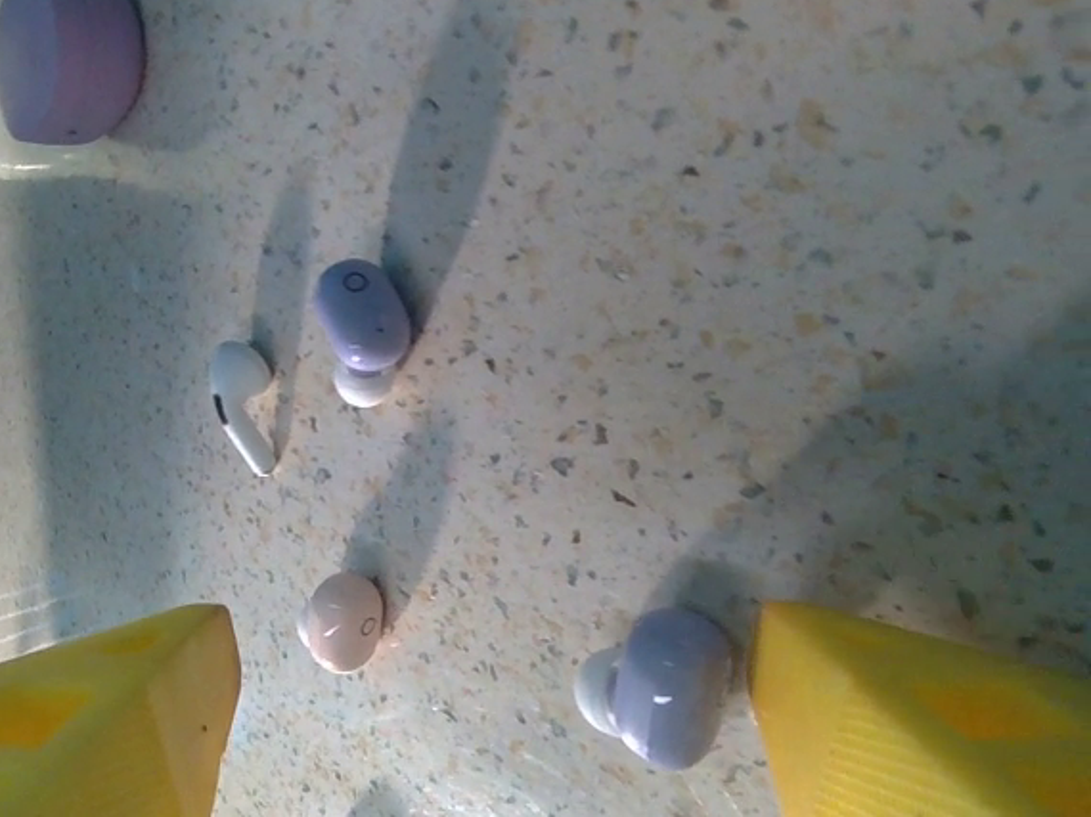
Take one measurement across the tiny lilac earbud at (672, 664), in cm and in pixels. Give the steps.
Physical size ≈ 2.1 cm
Edge pixels: (623, 741), (705, 614)
Size in pixels = √((705 - 623)² + (741 - 614)²) = 151 px
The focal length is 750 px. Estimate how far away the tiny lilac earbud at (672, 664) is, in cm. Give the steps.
Distance = focal length × physical size / size in pixels = 750 × 2.1 / 151 = 10.4 cm
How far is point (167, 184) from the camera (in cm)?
20.7
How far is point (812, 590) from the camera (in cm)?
9.4
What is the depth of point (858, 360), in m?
0.09
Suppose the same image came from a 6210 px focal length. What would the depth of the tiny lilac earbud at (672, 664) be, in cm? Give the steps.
Distance = focal length × physical size / size in pixels = 6210 × 2.1 / 151 = 86.4 cm
